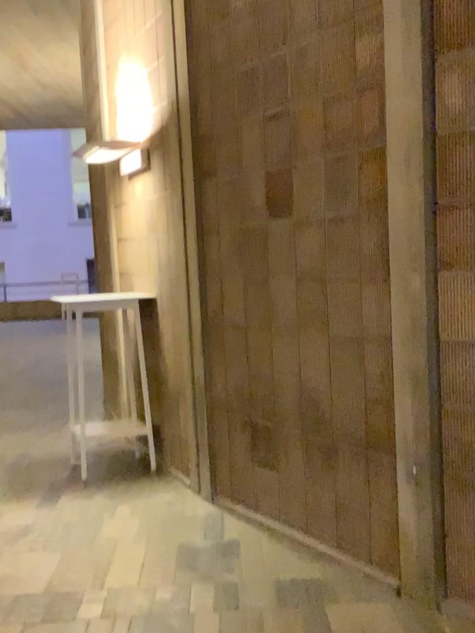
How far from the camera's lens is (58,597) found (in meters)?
3.86

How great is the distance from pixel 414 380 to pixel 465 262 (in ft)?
1.67

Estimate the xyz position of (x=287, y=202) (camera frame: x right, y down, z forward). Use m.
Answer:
(0.23, -0.52, 4.19)

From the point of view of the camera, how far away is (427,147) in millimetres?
3362

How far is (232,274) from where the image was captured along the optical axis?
15.4ft

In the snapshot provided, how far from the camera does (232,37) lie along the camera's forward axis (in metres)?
4.54

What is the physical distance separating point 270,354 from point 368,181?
1120mm

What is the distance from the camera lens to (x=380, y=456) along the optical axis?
3.71 metres

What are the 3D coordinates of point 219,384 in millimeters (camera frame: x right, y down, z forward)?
(-97, 375, 4944)

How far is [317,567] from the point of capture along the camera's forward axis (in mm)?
4127

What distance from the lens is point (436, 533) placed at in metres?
3.45

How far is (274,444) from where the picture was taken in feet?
14.6

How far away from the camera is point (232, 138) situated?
4604 mm

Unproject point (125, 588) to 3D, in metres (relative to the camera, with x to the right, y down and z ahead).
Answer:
(-0.49, 1.20, 3.94)
